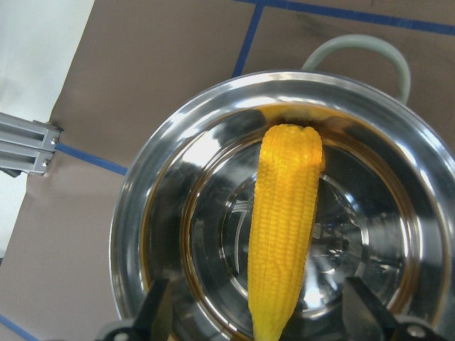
**Question:** What is the distance that the fingertips are from the pot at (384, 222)?
**Answer:** Distance from the claw tips to the pot is estimated at 13.7 centimetres.

**Question:** From the wrist camera view, is the corn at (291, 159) on the gripper's left side? Reply YES or NO.
**Answer:** NO

**Question:** how much further forward from the gripper tips to the corn
**Answer:** The corn lies ahead of the gripper tips, along the gripper axis, by 8.6 centimetres.

